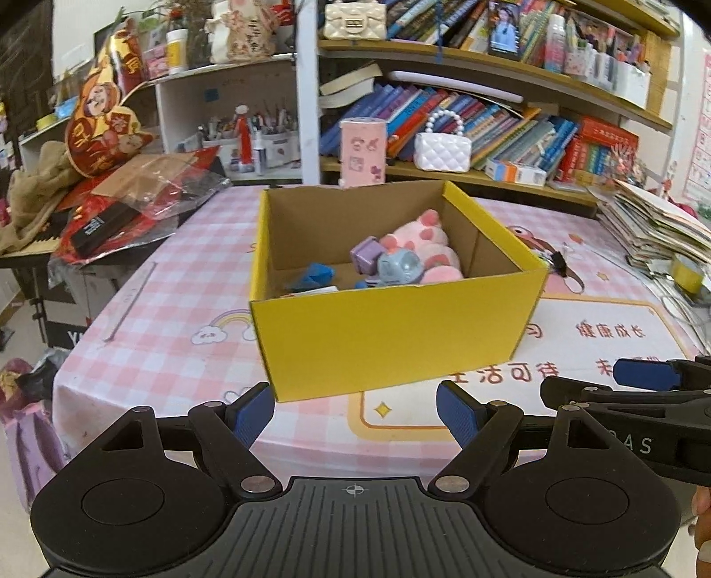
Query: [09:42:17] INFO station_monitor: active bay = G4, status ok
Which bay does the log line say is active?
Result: G4
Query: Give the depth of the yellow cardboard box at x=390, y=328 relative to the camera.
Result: 24.9 centimetres
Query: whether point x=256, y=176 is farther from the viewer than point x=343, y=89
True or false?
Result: true
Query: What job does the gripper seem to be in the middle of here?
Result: Sorting small items with a box
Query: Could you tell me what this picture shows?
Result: Black gripper jaws face an open yellow box holding a pink plush toy and other small items, on a pink checked tablecloth with crowded bookshelves behind.
